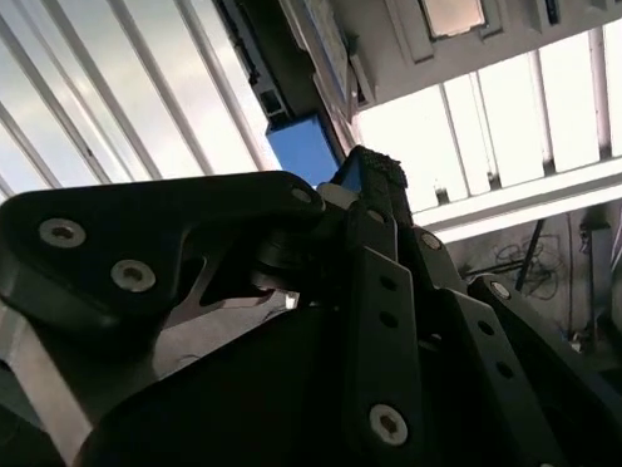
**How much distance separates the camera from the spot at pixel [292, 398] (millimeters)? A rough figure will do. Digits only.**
72

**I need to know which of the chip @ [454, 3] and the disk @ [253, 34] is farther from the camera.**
chip

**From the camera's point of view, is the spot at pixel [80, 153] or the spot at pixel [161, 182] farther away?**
spot at pixel [80, 153]

